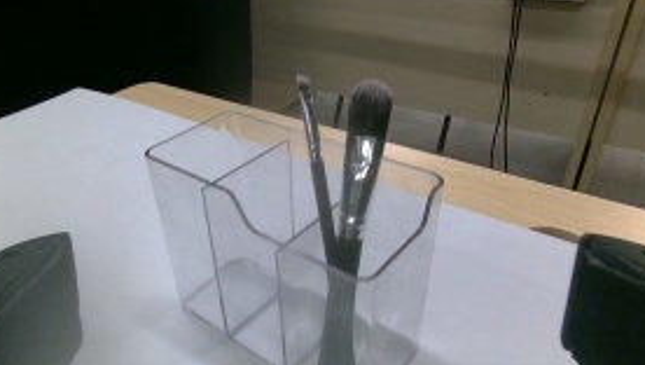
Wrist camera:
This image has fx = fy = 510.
Of pixel 470,64 and pixel 127,125, the one farther from the camera is pixel 470,64.
With pixel 244,174 set to zero depth, pixel 403,22 sits at one hundred twenty-four centimetres.
Pixel 265,64 sits one hundred eighty-one centimetres from the camera.
The estimated distance from pixel 470,64 to pixel 569,3 is twenty-six centimetres.
Pixel 569,3 appears at a camera distance of one hundred twenty-six centimetres.
Pixel 377,249 sits twenty-four centimetres from the camera.
The segment joining pixel 403,22 and pixel 127,125 has a length of one hundred twelve centimetres.
